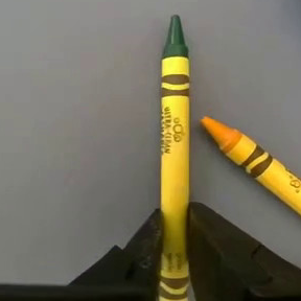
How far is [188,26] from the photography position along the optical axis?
10.5 cm

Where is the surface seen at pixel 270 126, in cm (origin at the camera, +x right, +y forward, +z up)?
(3.7, 10.6, 0.7)

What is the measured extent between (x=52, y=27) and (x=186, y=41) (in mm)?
41

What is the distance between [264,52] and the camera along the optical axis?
0.347ft

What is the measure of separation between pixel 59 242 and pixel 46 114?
0.040 meters

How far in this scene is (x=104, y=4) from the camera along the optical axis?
4.10 inches

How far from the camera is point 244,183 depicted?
10.5 centimetres

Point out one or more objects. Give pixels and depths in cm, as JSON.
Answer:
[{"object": "green-tipped crayon", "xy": [174, 147], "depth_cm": 9.9}]

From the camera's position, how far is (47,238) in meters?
0.103

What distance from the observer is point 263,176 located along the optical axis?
0.102m

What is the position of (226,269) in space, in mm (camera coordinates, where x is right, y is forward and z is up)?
(15, 66, -23)

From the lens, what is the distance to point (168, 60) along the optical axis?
0.100m

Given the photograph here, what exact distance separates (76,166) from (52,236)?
0.076 feet

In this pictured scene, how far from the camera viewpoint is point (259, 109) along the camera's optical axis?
106 millimetres

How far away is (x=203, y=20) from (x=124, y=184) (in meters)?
0.056
